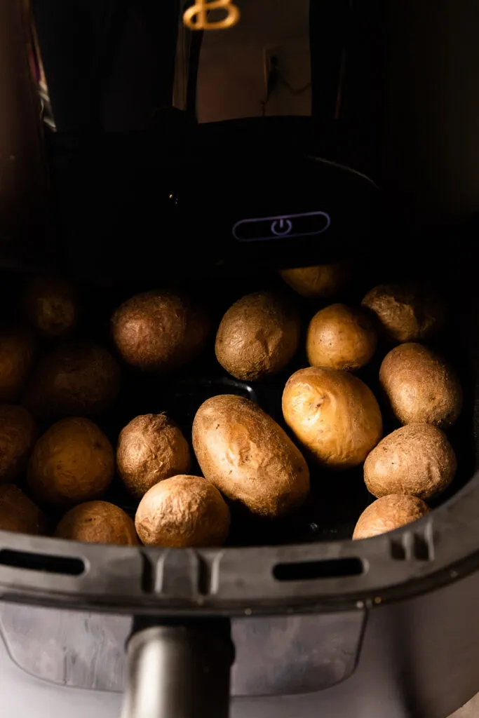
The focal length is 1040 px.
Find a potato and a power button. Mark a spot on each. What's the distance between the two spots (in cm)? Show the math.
Potato: at (249, 456), depth ~ 54.8 cm
Power button: at (281, 226), depth ~ 57.0 cm
Gap in the image plane ~ 12.5 cm
Depth gap = 57.0 - 54.8 = 2.2 cm
Straight-line distance = sqrt(gap in the image plane**2 + depth gap**2) = sqrt(12.5**2 + 2.2**2) = 12.7 cm
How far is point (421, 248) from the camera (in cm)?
62.8
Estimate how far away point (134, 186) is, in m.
0.55
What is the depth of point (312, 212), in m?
0.57
